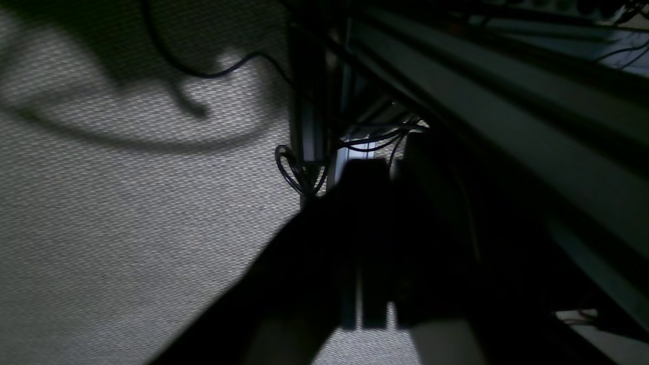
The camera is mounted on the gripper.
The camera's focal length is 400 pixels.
How far back is the spot at (x=61, y=278) relative to the spot at (x=59, y=109), as seen by the camera?
Close to 10 centimeters.
Estimate the distance from the camera to the spot at (x=87, y=133).
Roughly 59 centimeters from the viewpoint.
What's the depth of the spot at (x=218, y=102) in this frame?
The camera is 59 centimeters from the spot at (x=218, y=102).
Estimate how far from the lens the spot at (x=94, y=254) is.
It's about 66 centimeters away.
